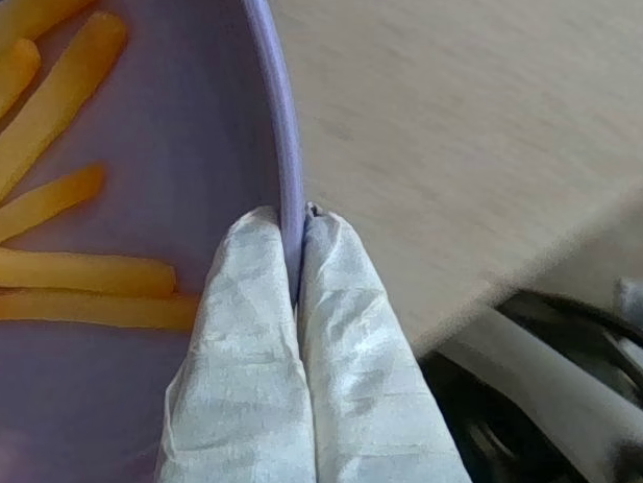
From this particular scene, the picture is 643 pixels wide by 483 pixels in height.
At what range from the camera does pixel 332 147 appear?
0.838 feet

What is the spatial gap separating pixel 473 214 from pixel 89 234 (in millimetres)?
139

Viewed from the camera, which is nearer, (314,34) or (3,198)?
(3,198)

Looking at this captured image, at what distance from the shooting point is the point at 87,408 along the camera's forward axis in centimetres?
18.1

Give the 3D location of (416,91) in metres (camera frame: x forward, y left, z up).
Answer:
(0.244, -0.032, 0.052)

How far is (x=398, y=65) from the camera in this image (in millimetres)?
243

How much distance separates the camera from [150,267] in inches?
6.56

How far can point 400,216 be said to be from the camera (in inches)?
10.14

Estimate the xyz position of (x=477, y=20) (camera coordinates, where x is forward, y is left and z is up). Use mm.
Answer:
(234, -50, 73)

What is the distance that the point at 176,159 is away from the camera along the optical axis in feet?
0.534

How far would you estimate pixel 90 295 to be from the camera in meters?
0.171

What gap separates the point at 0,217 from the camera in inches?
6.87

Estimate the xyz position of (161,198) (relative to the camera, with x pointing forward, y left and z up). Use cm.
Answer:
(16.7, 4.1, 1.1)

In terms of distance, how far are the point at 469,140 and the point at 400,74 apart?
3.3cm

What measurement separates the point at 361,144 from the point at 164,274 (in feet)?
0.362

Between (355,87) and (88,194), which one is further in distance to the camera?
(355,87)

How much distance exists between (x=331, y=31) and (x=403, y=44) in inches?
1.00

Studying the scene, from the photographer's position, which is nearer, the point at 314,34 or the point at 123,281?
the point at 123,281

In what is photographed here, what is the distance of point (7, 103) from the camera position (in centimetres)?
16.8

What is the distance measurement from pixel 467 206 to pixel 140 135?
13.0cm

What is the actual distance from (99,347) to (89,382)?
0.034 feet
